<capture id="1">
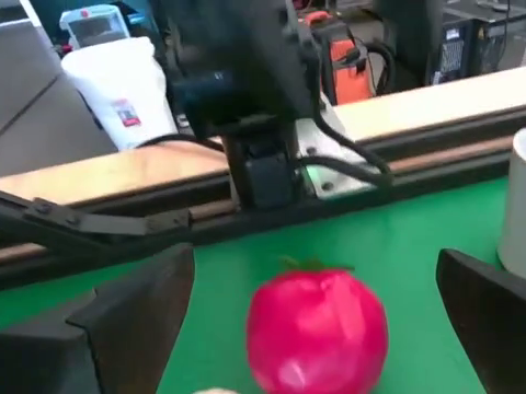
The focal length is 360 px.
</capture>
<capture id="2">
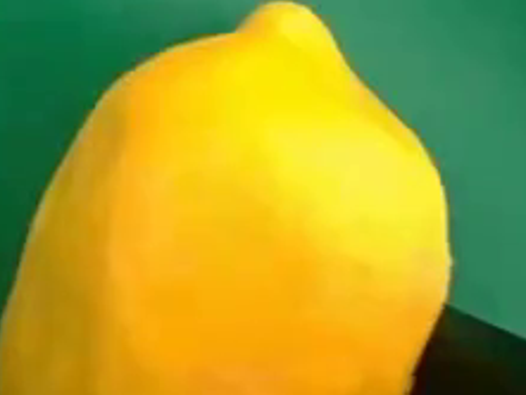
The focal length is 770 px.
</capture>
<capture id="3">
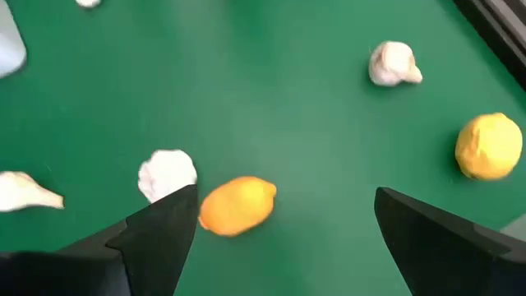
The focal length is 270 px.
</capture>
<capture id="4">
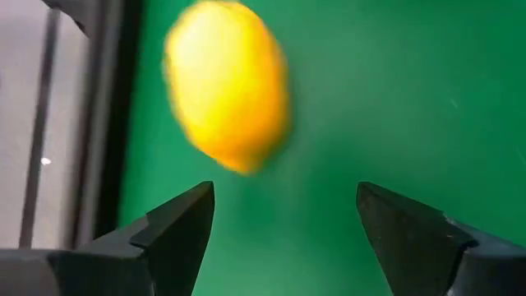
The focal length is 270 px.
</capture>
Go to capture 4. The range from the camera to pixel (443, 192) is eleven centimetres.
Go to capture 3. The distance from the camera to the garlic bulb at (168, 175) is twenty-six centimetres.
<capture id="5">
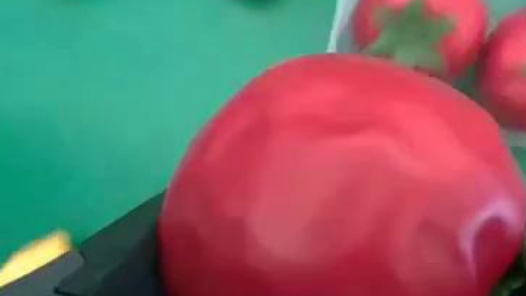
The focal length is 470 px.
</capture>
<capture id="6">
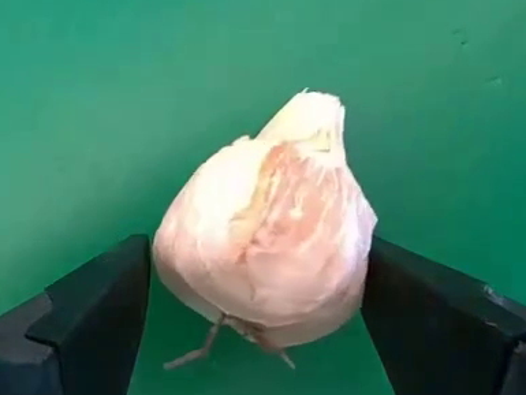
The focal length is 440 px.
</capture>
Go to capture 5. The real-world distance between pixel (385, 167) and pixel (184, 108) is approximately twenty-six centimetres.
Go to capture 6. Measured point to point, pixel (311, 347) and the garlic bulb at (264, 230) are five centimetres apart.
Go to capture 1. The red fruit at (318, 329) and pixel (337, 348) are one centimetre apart.
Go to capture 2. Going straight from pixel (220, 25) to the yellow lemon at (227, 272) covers five centimetres.
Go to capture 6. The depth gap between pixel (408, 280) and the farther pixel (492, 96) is five centimetres.
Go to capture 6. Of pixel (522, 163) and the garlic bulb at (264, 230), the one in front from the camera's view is the garlic bulb at (264, 230).
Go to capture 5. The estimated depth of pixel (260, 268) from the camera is seven centimetres.
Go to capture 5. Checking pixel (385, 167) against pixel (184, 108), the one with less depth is pixel (385, 167).
